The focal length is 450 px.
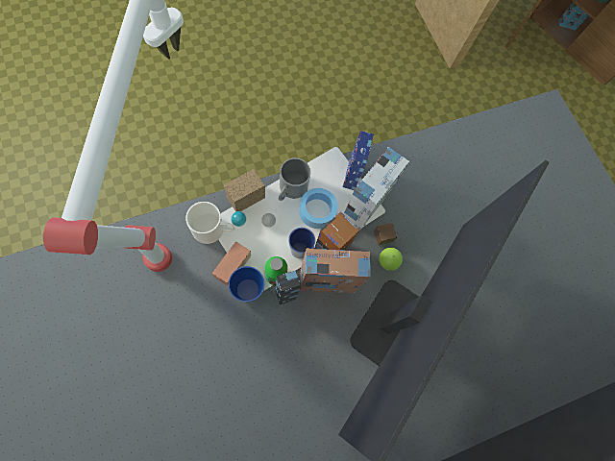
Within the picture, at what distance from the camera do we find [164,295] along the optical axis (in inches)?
47.60

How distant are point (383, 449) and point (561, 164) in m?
1.156

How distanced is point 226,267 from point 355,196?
0.382 metres

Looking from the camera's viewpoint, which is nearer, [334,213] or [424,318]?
[424,318]

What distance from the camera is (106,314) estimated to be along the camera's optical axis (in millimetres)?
1182

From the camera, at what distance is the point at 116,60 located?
0.842 meters

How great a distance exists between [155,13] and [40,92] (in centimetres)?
135.8

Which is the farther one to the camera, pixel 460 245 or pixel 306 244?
pixel 306 244

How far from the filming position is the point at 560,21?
7.911 ft

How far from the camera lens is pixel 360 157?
1.179m

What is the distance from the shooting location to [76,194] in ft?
2.349

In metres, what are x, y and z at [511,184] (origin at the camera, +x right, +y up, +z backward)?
(0.628, 0.140, -1.397)

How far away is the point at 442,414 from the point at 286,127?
1.419 meters

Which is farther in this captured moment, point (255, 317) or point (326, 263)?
point (255, 317)

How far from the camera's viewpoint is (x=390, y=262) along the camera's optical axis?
4.041 ft

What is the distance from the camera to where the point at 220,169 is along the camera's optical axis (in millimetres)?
2028

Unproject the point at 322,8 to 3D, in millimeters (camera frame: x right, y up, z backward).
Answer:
(77, 1152, -2354)
